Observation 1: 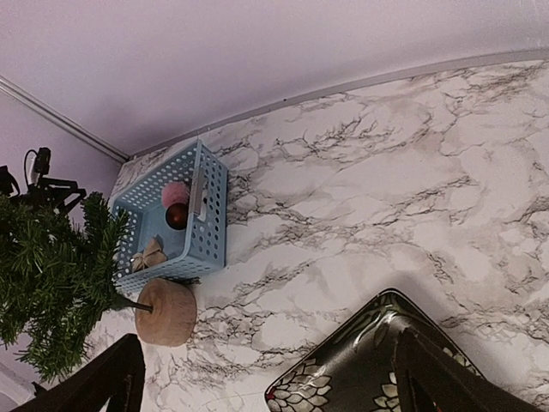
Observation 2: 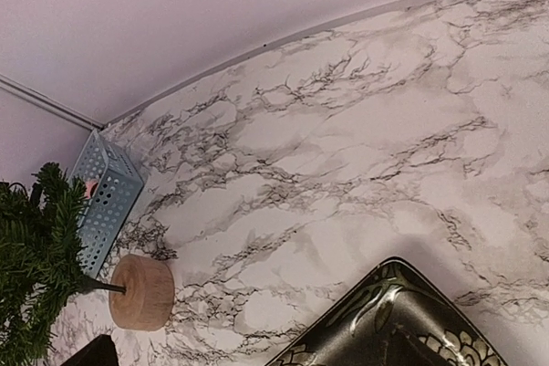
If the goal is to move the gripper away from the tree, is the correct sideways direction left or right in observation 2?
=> right
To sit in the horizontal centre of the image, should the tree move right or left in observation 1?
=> right
